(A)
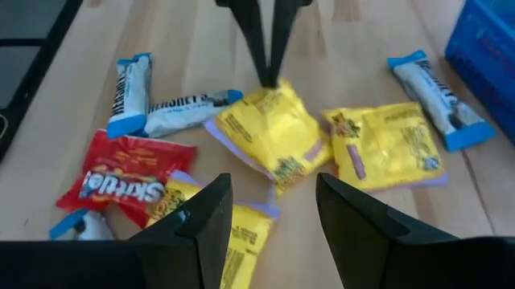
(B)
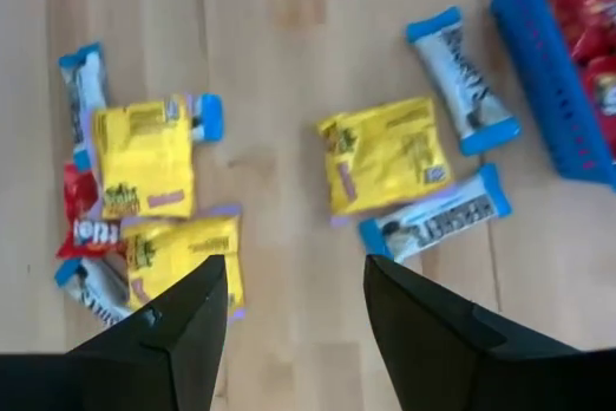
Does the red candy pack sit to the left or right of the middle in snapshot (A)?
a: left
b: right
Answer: a: left
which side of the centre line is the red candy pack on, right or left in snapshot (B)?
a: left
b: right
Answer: b: right
